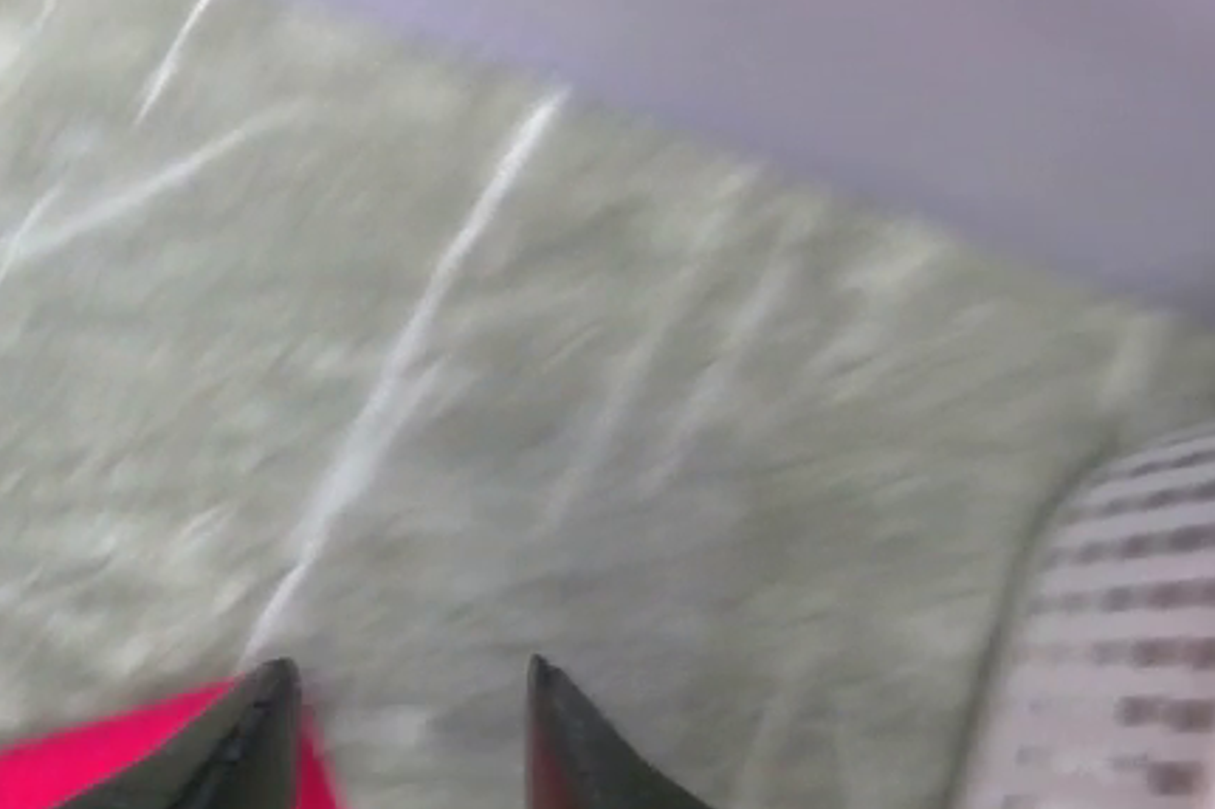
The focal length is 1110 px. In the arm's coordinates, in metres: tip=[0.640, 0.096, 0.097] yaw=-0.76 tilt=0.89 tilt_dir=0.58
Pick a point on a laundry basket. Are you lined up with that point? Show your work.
Laundry basket: at (1148, 734)
Where the gripper would land if it went straight down: (325, 639)
Gap right in the image ~ 0.142 m
Gap up in the image ~ -0.016 m
Image right, in the arm's axes = (cos(yaw), sin(yaw)) = (cos(-0.76), sin(-0.76)) = (0.725, -0.689)
Image up, in the arm's axes = (-sin(yaw), cos(yaw)) = (0.689, 0.725)
Move = gap right * image right + gap up * image up = 0.142 * (0.725, -0.689) + (-0.016) * (0.689, 0.725) = (0.092, -0.109) m
Target = tip + move = (0.640, 0.096) + (0.092, -0.109) = (0.732, -0.013) m
Distance to move = sqrt(0.092**2 + (-0.109)**2) = 0.143 m
Lined up (within 0.02 m)? 0.143 >= 0.02, so no
